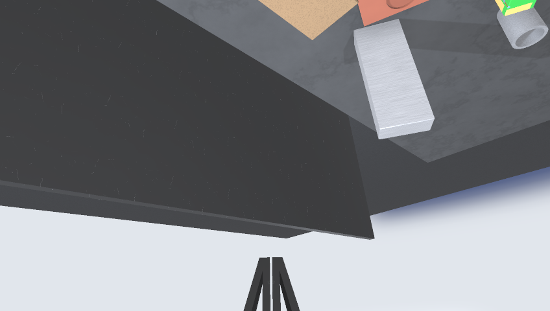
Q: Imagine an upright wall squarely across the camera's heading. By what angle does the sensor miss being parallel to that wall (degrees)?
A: approximately 26°
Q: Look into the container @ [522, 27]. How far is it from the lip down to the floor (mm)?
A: approximately 59 mm
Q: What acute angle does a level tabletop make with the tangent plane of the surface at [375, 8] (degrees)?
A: approximately 0°
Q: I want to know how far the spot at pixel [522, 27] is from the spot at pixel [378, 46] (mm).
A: approximately 207 mm
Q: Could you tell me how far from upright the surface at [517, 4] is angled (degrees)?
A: approximately 90°
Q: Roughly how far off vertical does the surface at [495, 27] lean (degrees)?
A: approximately 90°
